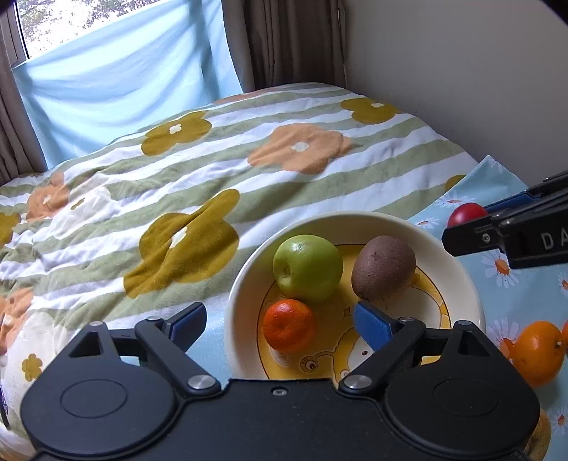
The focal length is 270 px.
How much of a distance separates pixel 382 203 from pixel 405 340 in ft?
1.636

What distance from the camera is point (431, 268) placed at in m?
0.207

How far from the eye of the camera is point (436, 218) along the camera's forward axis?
0.271 m

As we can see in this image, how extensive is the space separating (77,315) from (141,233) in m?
0.245

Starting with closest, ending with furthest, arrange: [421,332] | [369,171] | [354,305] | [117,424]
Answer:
1. [117,424]
2. [421,332]
3. [354,305]
4. [369,171]

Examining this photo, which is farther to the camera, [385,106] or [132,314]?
[385,106]

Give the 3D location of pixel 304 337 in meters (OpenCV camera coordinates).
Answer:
(0.017, 0.063, 0.174)

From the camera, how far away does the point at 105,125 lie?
1.025 m

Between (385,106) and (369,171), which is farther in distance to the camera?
(385,106)

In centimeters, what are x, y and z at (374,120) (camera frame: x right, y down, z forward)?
(31.3, -41.3, 76.4)

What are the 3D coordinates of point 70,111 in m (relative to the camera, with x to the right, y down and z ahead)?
(-1.041, -0.669, 0.874)

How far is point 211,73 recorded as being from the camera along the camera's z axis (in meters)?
1.126

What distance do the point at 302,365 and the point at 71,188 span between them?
966mm

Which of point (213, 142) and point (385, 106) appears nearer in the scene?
point (213, 142)

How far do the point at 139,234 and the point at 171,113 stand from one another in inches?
36.06

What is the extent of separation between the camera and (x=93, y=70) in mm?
806

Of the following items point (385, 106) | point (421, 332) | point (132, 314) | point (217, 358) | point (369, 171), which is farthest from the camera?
point (385, 106)

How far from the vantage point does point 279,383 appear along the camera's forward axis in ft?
0.207

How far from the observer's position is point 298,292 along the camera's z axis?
0.615ft

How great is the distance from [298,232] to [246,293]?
0.231 ft

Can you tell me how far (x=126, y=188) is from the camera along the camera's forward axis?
0.664 metres

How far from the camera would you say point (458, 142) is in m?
0.762

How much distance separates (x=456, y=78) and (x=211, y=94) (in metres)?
1.154
